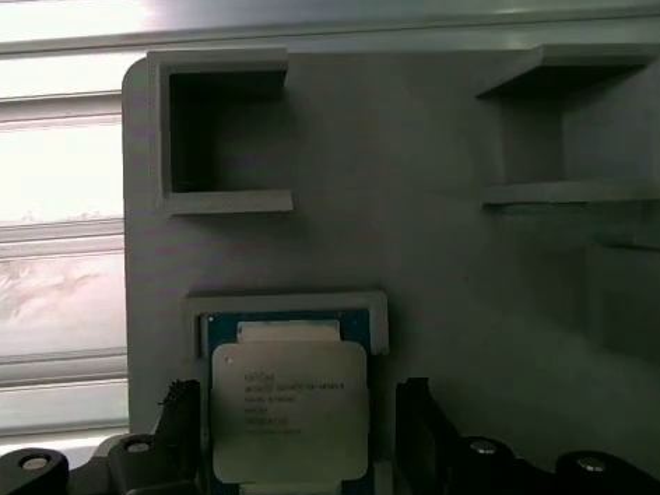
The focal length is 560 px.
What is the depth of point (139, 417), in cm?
16.3
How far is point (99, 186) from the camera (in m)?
0.172
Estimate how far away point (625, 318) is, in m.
0.157
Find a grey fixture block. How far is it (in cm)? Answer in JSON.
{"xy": [585, 112], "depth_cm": 15.8}
